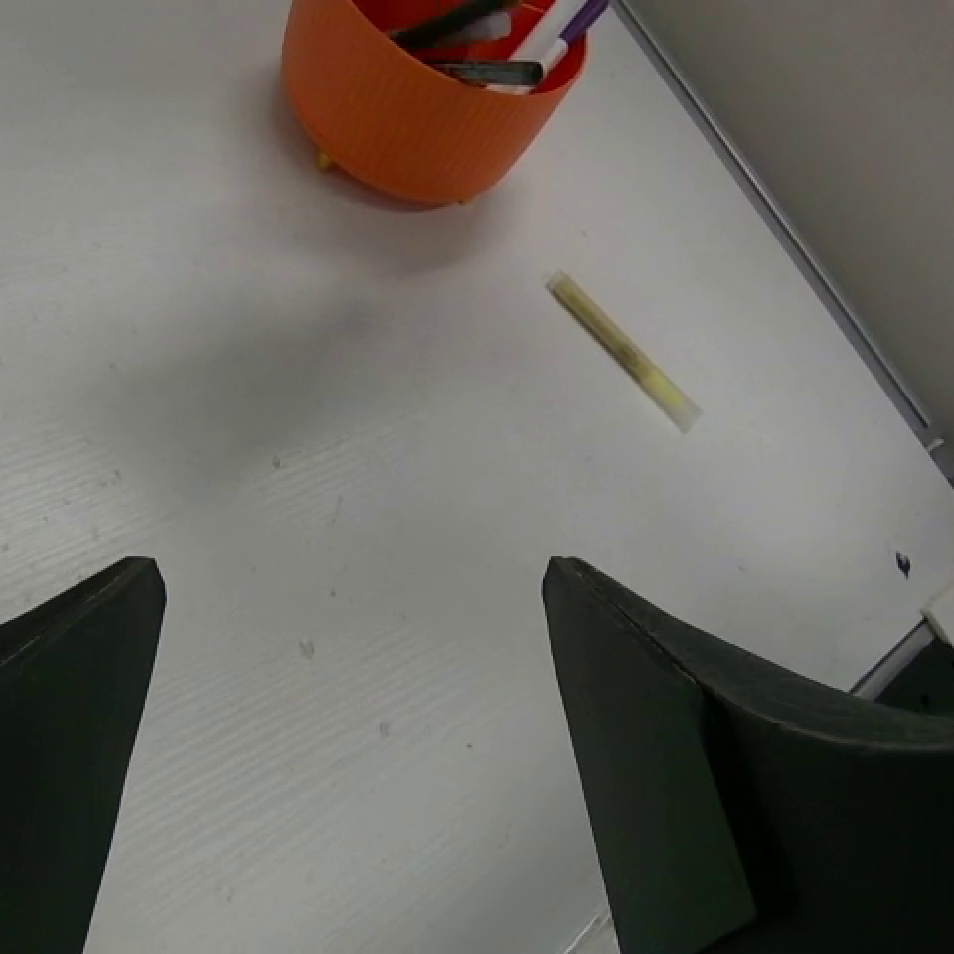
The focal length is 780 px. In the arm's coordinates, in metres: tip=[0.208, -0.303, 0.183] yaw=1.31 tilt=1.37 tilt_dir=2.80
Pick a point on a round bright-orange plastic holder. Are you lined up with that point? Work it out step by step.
Round bright-orange plastic holder: pixel (418, 134)
Where the gripper would land if lowered straight down: (200, 722)
Offset right in the picture ~ 0.066 m
Offset up in the picture ~ 0.272 m
Picture right, in the arm's axes = (cos(yaw), sin(yaw)) = (cos(1.31), sin(1.31)) = (0.258, 0.966)
Picture up, in the arm's axes = (-sin(yaw), cos(yaw)) = (-0.966, 0.258)
Move = offset right * picture right + offset up * picture up = 0.066 * (0.258, 0.966) + 0.272 * (-0.966, 0.258) = (-0.246, 0.134) m
Target = tip + move = (0.208, -0.303) + (-0.246, 0.134) = (-0.038, -0.169) m
Length of the move = sqrt((-0.246)**2 + 0.134**2) = 0.280 m
Lined up (within 0.02 m)? 0.280 >= 0.02, so no
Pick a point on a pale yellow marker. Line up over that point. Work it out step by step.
Pale yellow marker: pixel (682, 412)
Where the gripper would land if lowered straight down: (200, 722)
Offset right in the picture ~ 0.263 m
Offset up in the picture ~ 0.193 m
Picture right, in the arm's axes = (cos(yaw), sin(yaw)) = (cos(1.31), sin(1.31)) = (0.258, 0.966)
Picture up, in the arm's axes = (-sin(yaw), cos(yaw)) = (-0.966, 0.258)
Move = offset right * picture right + offset up * picture up = 0.263 * (0.258, 0.966) + 0.193 * (-0.966, 0.258) = (-0.119, 0.304) m
Target = tip + move = (0.208, -0.303) + (-0.119, 0.304) = (0.089, 0.001) m
Length of the move = sqrt((-0.119)**2 + 0.304**2) = 0.326 m
Lined up before moving (within 0.02 m)? 0.326 >= 0.02, so no
